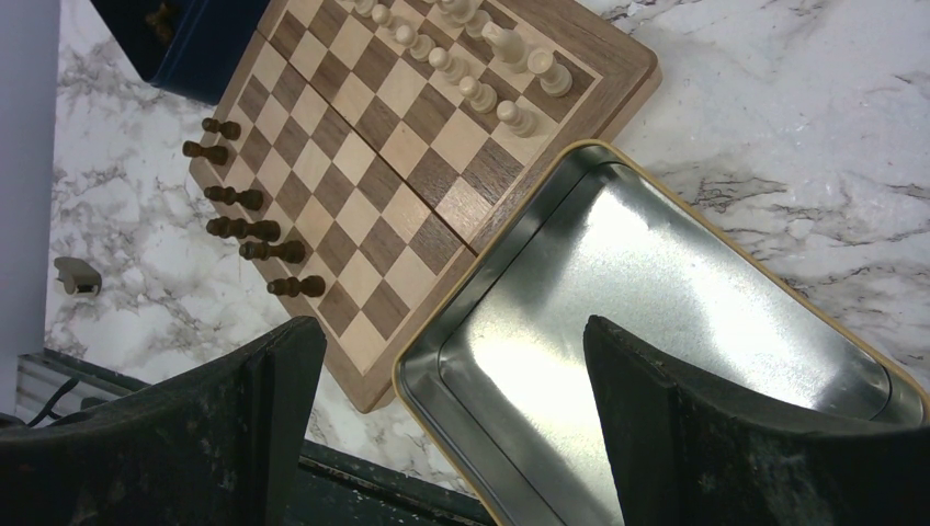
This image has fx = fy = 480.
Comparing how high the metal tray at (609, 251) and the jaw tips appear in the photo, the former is higher.
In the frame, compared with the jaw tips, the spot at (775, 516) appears lower.
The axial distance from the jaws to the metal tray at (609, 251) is 10 cm.
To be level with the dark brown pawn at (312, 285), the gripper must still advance 13 cm.
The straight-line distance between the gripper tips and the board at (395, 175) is 19 cm.
